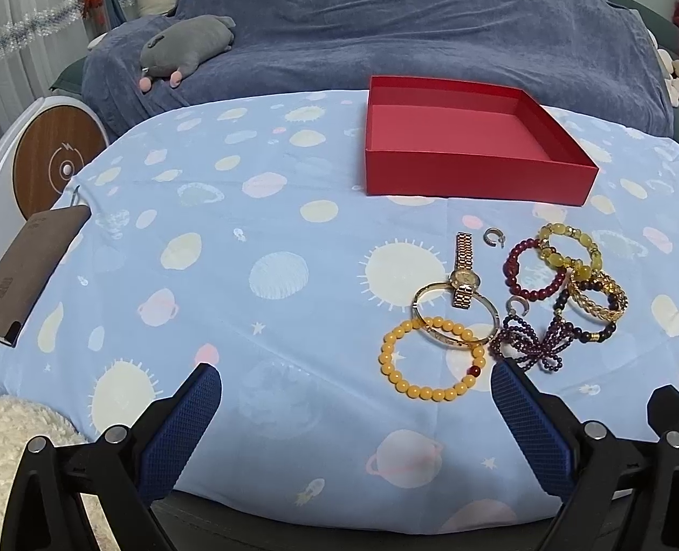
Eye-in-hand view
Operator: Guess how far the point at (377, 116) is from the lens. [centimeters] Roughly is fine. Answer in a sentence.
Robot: In this image, the depth of the point at (377, 116) is roughly 43 cm.
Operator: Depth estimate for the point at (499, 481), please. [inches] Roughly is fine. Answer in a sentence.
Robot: The point at (499, 481) is at a depth of 6 in.
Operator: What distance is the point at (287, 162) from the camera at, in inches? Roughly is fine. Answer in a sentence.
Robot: The z-distance from the camera to the point at (287, 162) is 14 in.
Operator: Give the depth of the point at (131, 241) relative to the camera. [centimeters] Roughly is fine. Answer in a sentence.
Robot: The z-distance from the camera to the point at (131, 241) is 30 cm.
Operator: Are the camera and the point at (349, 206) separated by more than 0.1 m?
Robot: Yes.
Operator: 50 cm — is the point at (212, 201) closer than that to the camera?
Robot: Yes.
